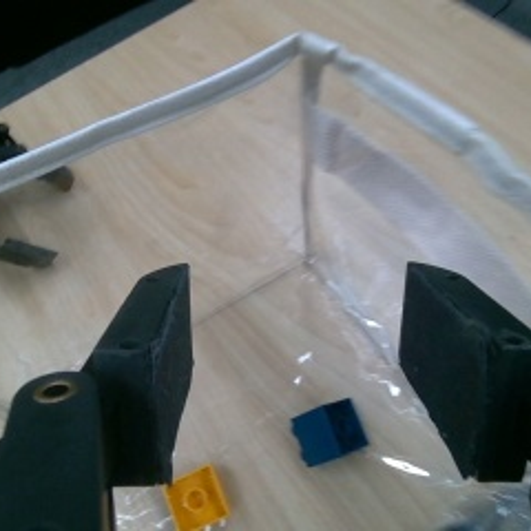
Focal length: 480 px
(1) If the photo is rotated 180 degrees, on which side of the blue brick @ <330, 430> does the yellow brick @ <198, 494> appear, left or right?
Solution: Right
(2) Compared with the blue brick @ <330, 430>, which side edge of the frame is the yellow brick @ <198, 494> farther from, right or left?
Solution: Right
